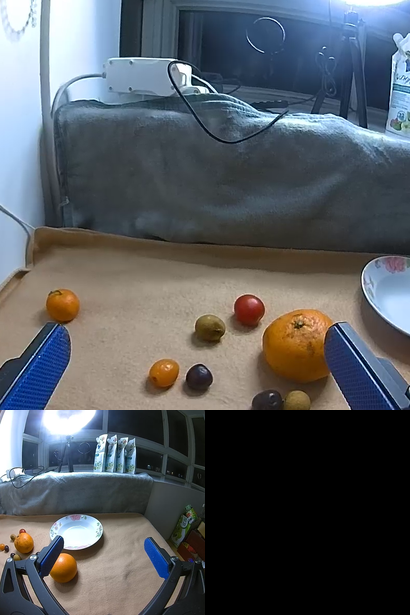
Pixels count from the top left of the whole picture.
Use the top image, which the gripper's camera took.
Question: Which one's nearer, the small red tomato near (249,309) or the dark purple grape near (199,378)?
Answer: the dark purple grape

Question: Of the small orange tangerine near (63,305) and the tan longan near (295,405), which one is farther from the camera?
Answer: the small orange tangerine

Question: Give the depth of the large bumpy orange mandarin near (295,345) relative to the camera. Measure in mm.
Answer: 247 millimetres

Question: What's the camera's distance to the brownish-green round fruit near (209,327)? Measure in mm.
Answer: 302 millimetres

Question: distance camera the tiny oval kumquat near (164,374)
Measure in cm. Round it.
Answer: 25 centimetres

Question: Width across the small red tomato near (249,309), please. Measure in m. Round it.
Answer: 0.03 metres

